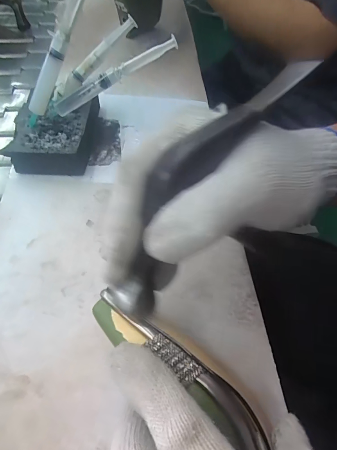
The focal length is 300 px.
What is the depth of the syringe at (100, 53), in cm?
35.1
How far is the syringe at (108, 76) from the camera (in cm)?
34.0
